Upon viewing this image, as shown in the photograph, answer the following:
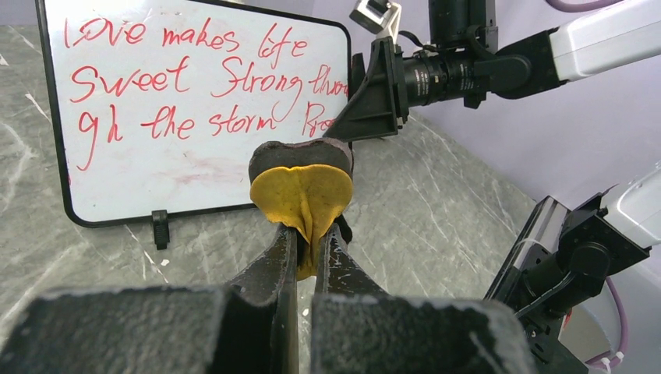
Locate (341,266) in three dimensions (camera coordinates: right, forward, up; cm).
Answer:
(0.3, 9.3, -2.1)

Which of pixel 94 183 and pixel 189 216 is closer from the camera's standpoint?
pixel 94 183

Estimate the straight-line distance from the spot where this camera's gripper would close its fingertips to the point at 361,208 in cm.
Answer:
31.5

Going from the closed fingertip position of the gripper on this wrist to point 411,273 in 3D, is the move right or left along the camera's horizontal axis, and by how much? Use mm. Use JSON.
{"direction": "right", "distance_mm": 106}

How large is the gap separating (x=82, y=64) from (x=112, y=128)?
0.055 m

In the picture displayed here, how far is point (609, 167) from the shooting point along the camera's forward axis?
1.930ft

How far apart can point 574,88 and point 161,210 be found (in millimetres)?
670

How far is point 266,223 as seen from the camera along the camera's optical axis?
0.389m

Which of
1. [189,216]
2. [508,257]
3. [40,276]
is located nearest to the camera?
[40,276]

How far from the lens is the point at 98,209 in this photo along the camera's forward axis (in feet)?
0.971

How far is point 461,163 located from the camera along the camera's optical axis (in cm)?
64.4

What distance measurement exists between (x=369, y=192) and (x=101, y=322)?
465 mm

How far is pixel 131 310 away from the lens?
3.3cm

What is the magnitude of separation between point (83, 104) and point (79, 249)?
0.128m

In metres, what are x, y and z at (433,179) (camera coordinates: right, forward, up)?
(0.175, 0.570, 0.016)

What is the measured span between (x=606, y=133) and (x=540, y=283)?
33.4 cm

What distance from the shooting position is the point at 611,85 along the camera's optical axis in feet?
1.794

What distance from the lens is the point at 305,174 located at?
109 millimetres

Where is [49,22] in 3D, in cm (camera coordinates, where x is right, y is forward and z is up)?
(-22.2, 26.4, 13.2)

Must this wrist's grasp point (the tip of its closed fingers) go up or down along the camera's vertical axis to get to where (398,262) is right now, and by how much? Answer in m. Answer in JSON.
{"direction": "down", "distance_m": 0.074}

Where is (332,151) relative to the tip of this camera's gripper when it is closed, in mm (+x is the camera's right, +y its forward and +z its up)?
(7, -36, 30)

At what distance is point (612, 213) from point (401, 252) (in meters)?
0.227

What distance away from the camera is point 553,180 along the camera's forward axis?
0.653 metres

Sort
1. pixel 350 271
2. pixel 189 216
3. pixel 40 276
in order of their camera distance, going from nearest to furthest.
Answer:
pixel 350 271
pixel 40 276
pixel 189 216

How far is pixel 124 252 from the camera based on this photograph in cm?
31.0

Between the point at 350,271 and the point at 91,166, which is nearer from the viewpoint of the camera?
the point at 350,271
